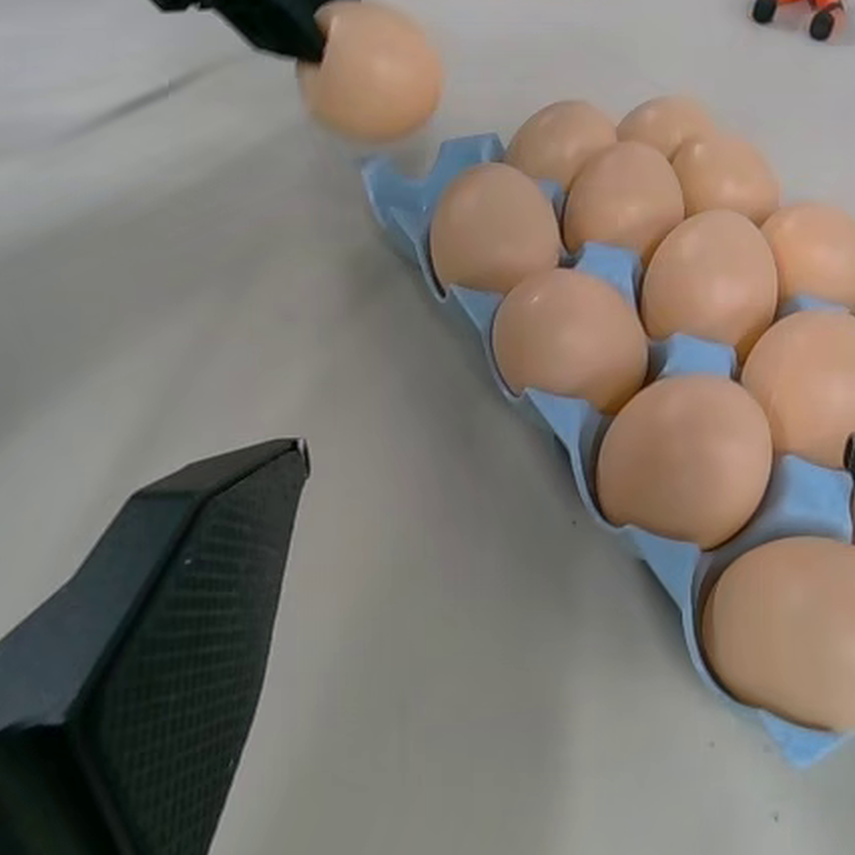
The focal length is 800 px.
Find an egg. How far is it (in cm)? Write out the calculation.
Position in the image: (685, 454)
Endpoints: (605, 434), (767, 476)
Apparent size = sqrt((767 - 605)^2 + (476 - 434)^2) = 167 px
Physical size: about 3.9 cm
Distance from the camera = focal length * physical size / apparent size = 800 * 3.9 / 167 = 18.7 cm
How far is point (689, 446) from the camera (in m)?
0.18
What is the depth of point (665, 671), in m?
0.19
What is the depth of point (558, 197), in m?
0.28
